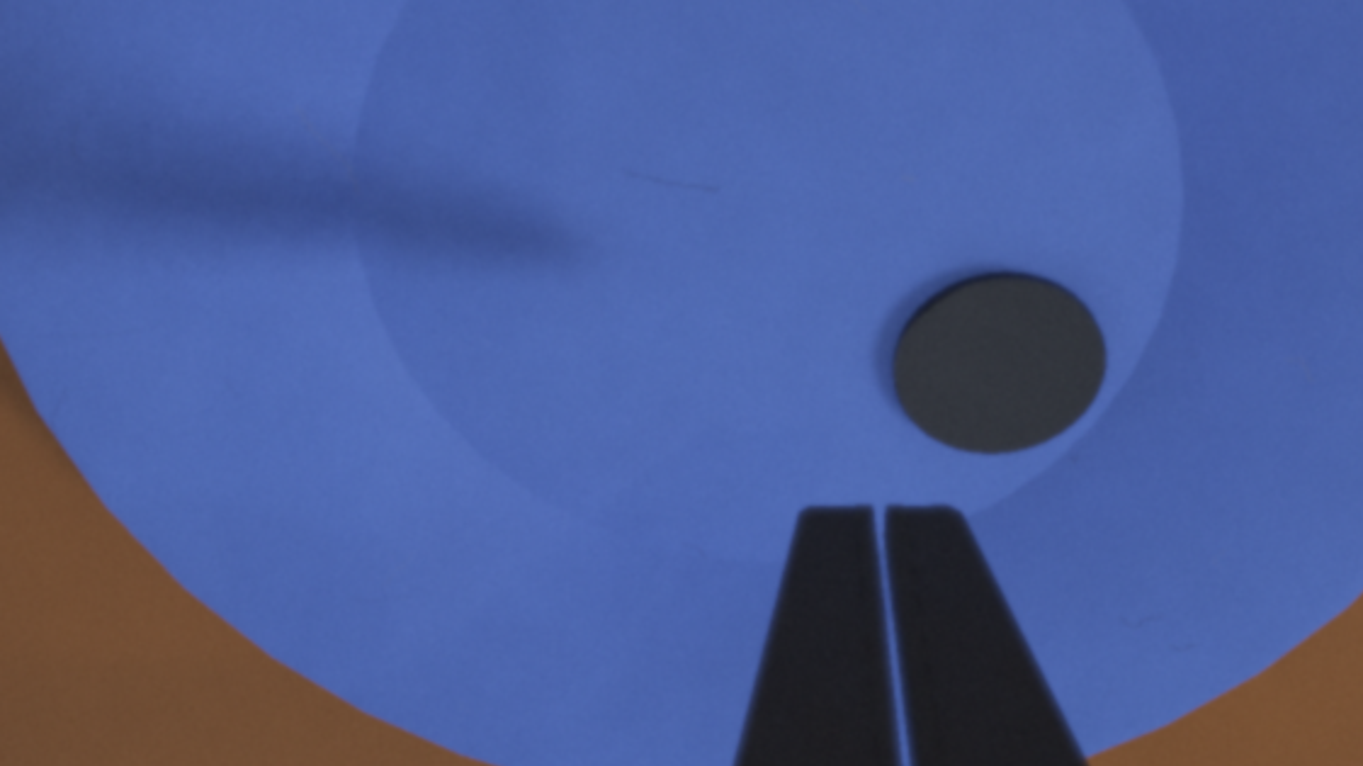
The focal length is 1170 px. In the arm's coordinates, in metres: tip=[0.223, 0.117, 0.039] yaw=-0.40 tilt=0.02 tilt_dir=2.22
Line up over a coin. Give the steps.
Coin: pixel (999, 363)
Where the gripper would land: (862, 344)
Offset right in the picture ≈ 0.016 m
Offset up in the picture ≈ -0.001 m
Picture right, in the arm's axes = (cos(yaw), sin(yaw)) = (cos(-0.40), sin(-0.40)) = (0.921, -0.389)
Picture up, in the arm's axes = (-sin(yaw), cos(yaw)) = (0.389, 0.921)
Move = offset right × picture right + offset up × picture up = 0.016 × (0.921, -0.389) + (-0.001) × (0.389, 0.921) = (0.014, -0.007) m
New position = tip + move = (0.223, 0.117) + (0.014, -0.007) = (0.237, 0.110) m
Length of the move = √(0.014² + (-0.007)²) = 0.016 m
Lined up before moving (within 0.02 m)? 0.016 < 0.02, so yes
